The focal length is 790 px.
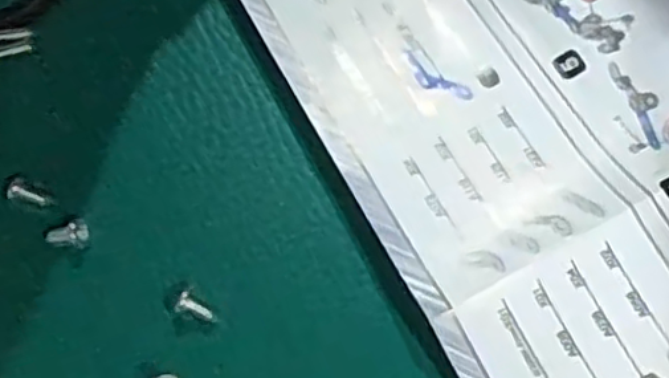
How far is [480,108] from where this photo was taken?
0.173 metres

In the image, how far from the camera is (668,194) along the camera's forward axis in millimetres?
160

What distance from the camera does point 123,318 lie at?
16.3cm

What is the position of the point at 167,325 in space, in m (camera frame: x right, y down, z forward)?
(-0.034, 0.028, 0.163)

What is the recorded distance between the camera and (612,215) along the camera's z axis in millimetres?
158

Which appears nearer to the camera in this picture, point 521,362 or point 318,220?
point 521,362

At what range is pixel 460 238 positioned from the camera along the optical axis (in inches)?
6.28

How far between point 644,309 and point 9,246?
0.430 feet

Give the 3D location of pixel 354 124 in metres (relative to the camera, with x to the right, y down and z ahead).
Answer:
(0.004, -0.014, 0.171)

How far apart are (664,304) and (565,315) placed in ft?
0.064

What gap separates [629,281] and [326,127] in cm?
6.9

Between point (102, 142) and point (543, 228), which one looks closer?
point (543, 228)

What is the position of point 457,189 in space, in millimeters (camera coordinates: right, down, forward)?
(26, 0, 165)

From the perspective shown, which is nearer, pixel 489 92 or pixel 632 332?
pixel 632 332

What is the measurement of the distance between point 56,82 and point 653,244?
0.445ft

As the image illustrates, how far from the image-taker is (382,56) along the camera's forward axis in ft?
0.583

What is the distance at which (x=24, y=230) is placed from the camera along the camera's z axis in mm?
171

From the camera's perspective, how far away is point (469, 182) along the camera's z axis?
166 millimetres

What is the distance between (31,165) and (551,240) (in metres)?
0.114

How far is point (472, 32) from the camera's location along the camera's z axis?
180 mm
